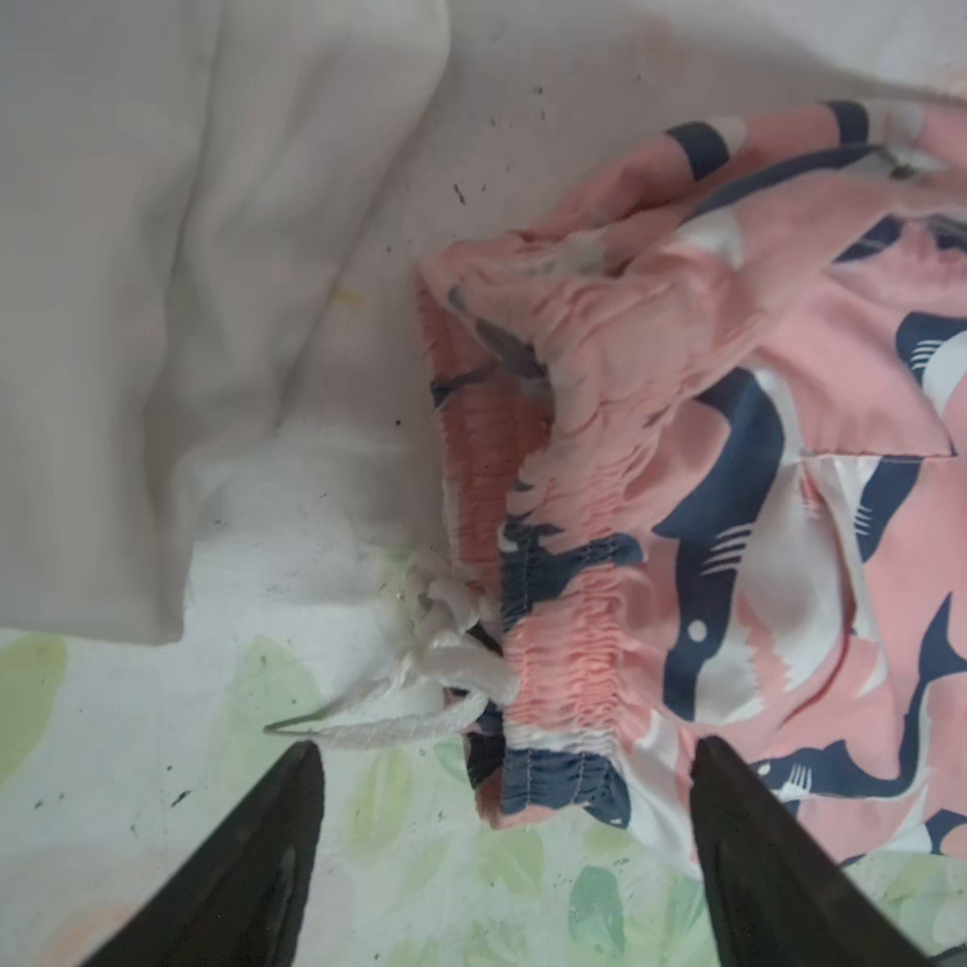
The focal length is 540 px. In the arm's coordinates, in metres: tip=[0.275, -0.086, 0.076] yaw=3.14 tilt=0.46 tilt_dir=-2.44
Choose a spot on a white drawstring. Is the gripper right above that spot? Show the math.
White drawstring: at (407, 729)
Going straight down, the gripper lands at: (465, 698)
Offset right in the picture ≈ -0.006 m
Offset up in the picture ≈ -0.031 m
Picture right, in the arm's axes = (cos(yaw), sin(yaw)) = (cos(3.14), sin(3.14)) = (-1.000, 0.002)
Picture up, in the arm's axes = (-sin(yaw), cos(yaw)) = (-0.002, -1.000)
Move = offset right × picture right + offset up × picture up = -0.006 × (-1.000, 0.002) + (-0.031) × (-0.002, -1.000) = (0.006, 0.031) m
Target = tip + move = (0.275, -0.086) + (0.006, 0.031) = (0.281, -0.055) m
Length of the move = √(0.006² + 0.031²) = 0.032 m
Lined up (within 0.02 m)? 0.032 ≥ 0.02, so no
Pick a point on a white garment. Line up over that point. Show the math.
White garment: at (8, 292)
Going straight down, the gripper lands at: (465, 698)
Offset right in the picture ≈ -0.072 m
Offset up in the picture ≈ 0.077 m
Picture right, in the arm's axes = (cos(yaw), sin(yaw)) = (cos(3.14), sin(3.14)) = (-1.000, 0.002)
Picture up, in the arm's axes = (-sin(yaw), cos(yaw)) = (-0.002, -1.000)
Move = offset right × picture right + offset up × picture up = -0.072 × (-1.000, 0.002) + 0.077 × (-0.002, -1.000) = (0.072, -0.077) m
Target = tip + move = (0.275, -0.086) + (0.072, -0.077) = (0.347, -0.163) m
Length of the move = √(0.072² + (-0.077)²) = 0.105 m
Already lined up (within 0.02 m)? 0.105 ≥ 0.02, so no
